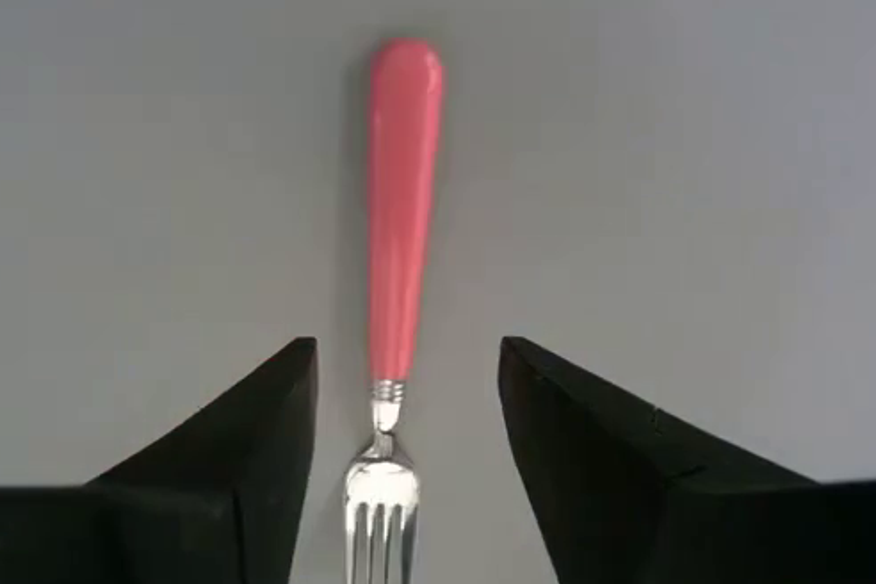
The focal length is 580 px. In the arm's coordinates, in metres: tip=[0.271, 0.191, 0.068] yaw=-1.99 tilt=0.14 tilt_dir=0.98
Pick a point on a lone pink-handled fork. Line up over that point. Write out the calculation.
Lone pink-handled fork: at (399, 257)
Spot straight below the gripper: (434, 252)
Error right in the image ≈ -0.010 m
Error up in the image ≈ 0.001 m
Image right, in the arm's axes = (cos(yaw), sin(yaw)) = (cos(-1.99), sin(-1.99)) = (-0.407, -0.913)
Image up, in the arm's axes = (-sin(yaw), cos(yaw)) = (0.913, -0.407)
Move = error right · image right + error up · image up = -0.010 · (-0.407, -0.913) + 0.001 · (0.913, -0.407) = (0.005, 0.009) m
New position = tip + move = (0.271, 0.191) + (0.005, 0.009) = (0.276, 0.200) m
Length of the move = √(0.005² + 0.009²) = 0.010 m
Lined up before moving (within 0.02 m)? 0.010 < 0.02, so yes
